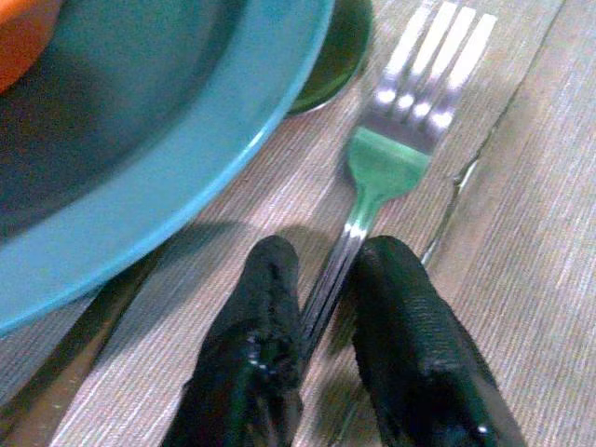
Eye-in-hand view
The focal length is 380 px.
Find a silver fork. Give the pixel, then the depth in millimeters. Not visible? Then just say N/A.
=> 405,140, 111 millimeters
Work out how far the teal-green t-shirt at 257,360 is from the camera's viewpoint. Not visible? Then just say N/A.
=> N/A
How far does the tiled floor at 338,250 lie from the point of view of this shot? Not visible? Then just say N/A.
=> N/A
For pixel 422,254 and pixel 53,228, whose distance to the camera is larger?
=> That would be pixel 422,254.
